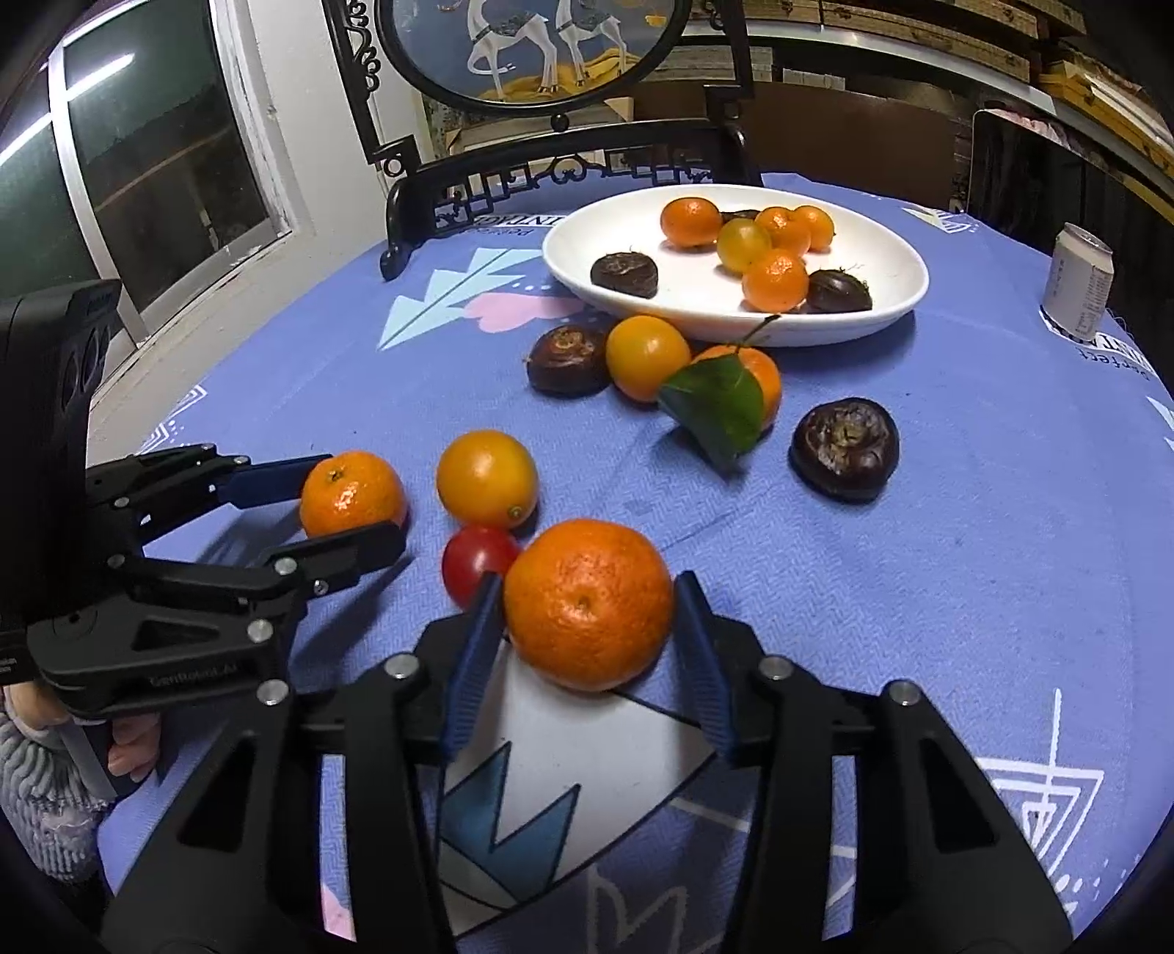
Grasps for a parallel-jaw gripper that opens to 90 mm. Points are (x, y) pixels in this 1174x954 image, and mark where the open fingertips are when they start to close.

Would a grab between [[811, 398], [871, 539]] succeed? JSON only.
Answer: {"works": true}

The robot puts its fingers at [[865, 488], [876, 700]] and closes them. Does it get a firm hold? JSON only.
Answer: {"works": false, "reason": "finger_hits_object"}

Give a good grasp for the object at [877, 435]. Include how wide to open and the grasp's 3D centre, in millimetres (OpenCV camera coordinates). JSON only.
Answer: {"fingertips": [[842, 396], [866, 546]], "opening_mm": 78, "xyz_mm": [104, -2, 153]}

